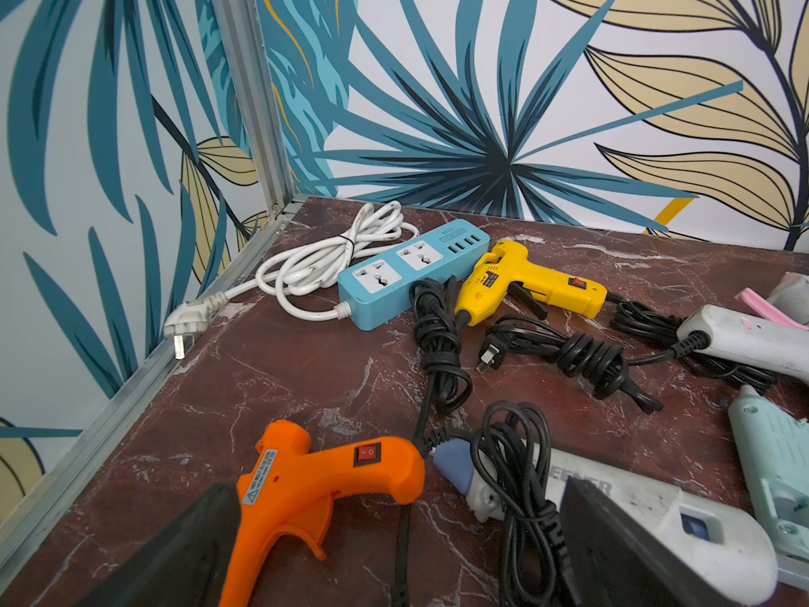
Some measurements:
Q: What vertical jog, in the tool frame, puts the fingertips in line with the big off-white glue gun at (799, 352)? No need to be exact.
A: down: 5 cm
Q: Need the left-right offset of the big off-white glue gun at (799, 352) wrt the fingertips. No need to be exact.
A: right: 28 cm
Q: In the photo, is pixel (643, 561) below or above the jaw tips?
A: below
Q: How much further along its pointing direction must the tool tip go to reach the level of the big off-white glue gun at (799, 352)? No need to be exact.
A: 13 cm
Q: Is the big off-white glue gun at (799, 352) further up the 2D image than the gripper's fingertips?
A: yes
